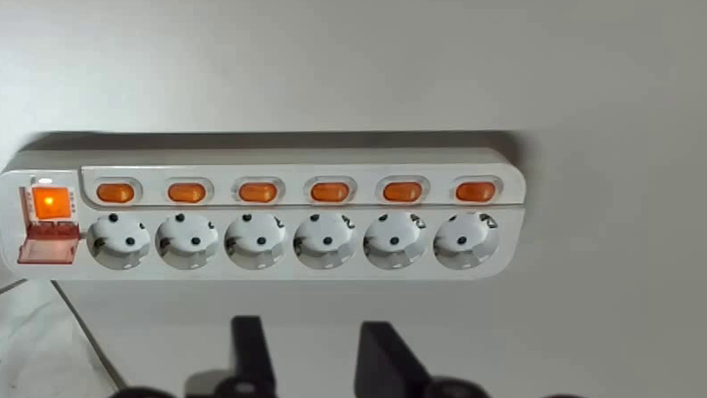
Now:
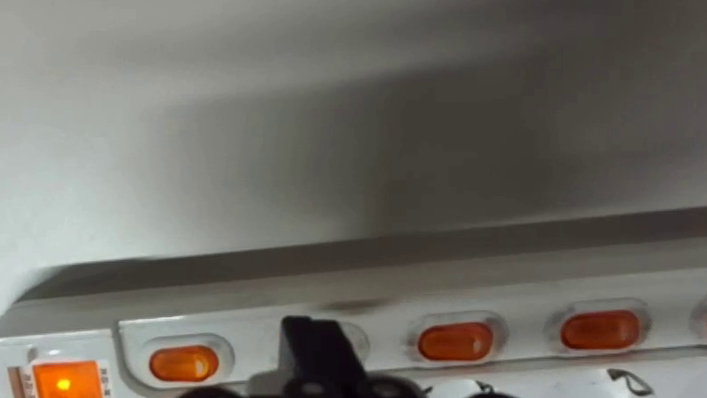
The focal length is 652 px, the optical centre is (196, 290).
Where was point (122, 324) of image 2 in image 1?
[83, 168]
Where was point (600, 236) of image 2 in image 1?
[352, 142]
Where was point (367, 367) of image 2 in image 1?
[213, 203]
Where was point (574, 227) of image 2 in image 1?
[338, 136]
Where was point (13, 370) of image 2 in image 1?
[21, 189]
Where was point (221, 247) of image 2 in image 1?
[143, 129]
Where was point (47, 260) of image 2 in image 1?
[41, 127]
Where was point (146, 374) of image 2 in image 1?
[94, 197]
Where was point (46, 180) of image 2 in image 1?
[43, 80]
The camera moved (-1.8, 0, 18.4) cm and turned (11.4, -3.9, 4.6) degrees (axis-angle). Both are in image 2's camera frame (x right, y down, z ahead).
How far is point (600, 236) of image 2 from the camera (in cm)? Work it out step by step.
Same point in image 1: (352, 142)
Lens distortion: small
Without the rotation = (352, 142) rotated by (-11.4, 3.9, -4.6) degrees = (388, 259)
Parallax in x = 388 - 600 = -212 px
Pixels from centre = 388 - 196 = 192 px
Depth = (focal length * move right - pixels from centre * move ahead) / parallax = (652 * (-1.8) - 192 * 18.4) / (-212) = (-1173.6 - 3532.8) / (-212) = -4706.4 / (-212) = 22.2 cm
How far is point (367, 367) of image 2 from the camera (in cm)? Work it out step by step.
Same point in image 1: (213, 203)
Lens distortion: small
Without the rotation = (213, 203) rotated by (-11.4, 3.9, -4.6) degrees = (256, 330)
Parallax in x = 256 - 367 = -111 px
Pixels from centre = 256 - 196 = 60 px
Depth = (focal length * move right - pixels from centre * move ahead) / parallax = (652 * (-1.8) - 60 * 18.4) / (-111) = (-1173.6 - 1104) / (-111) = -2277.6 / (-111) = 20.5 cm
